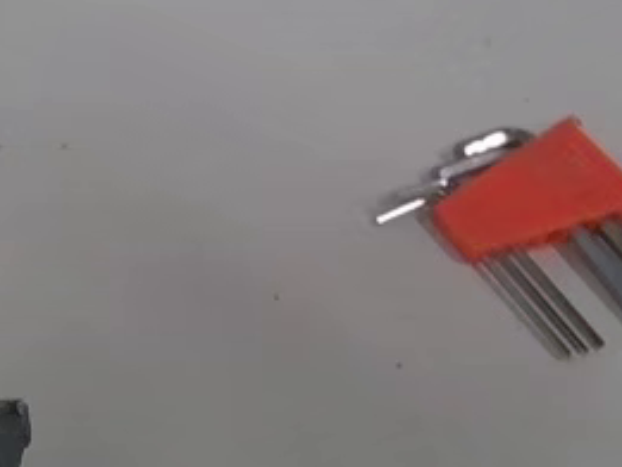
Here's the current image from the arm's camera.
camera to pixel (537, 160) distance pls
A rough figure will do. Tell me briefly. The range from the camera to pixel (537, 160) is 9 in.
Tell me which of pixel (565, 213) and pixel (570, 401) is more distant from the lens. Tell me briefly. Ranking pixel (565, 213) and pixel (570, 401) by depth, the farther comes out as pixel (565, 213).
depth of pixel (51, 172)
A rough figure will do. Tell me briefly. From the viewpoint of this photo, pixel (51, 172) is 7 in away.
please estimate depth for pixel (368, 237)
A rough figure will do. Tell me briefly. The depth of pixel (368, 237) is 8 in.
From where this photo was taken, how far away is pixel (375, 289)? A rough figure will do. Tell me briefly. In camera coordinates, pixel (375, 289) has a depth of 7 in.
